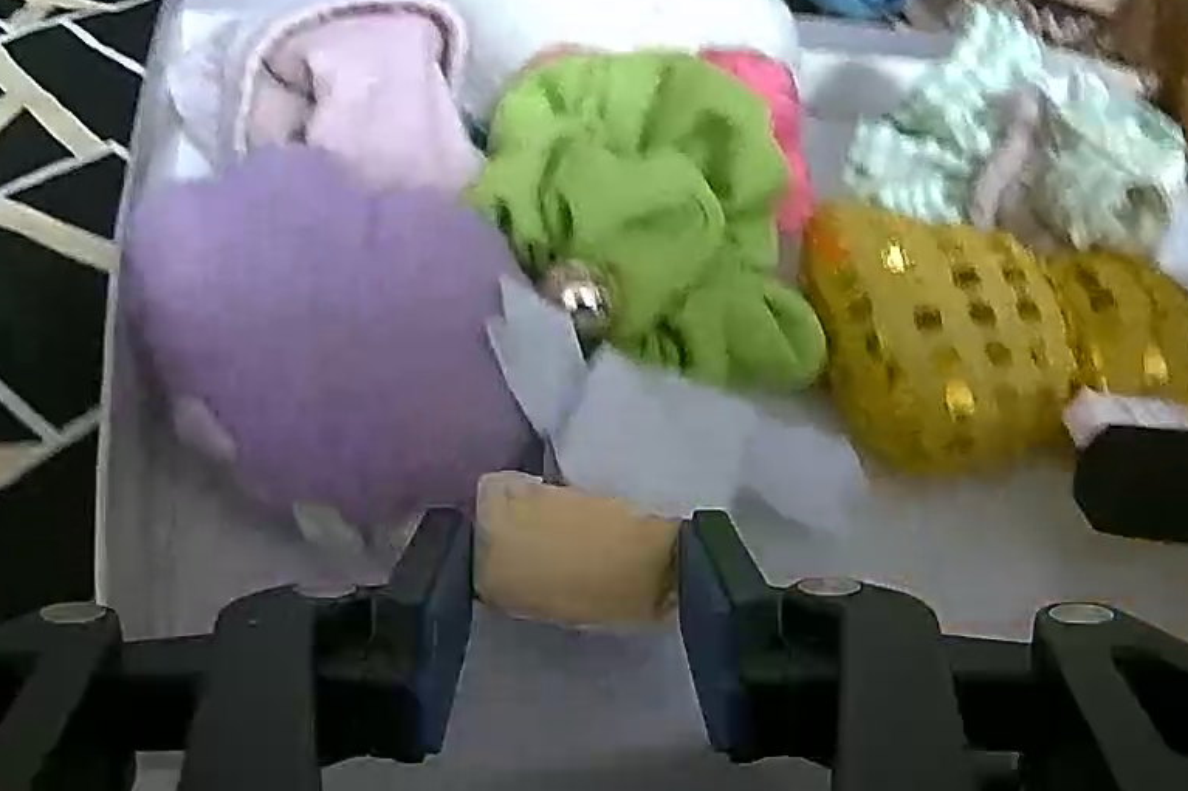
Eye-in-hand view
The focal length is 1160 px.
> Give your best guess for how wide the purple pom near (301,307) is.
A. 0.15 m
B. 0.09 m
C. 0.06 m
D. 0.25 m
C
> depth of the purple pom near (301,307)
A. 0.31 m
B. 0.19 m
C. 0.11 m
B
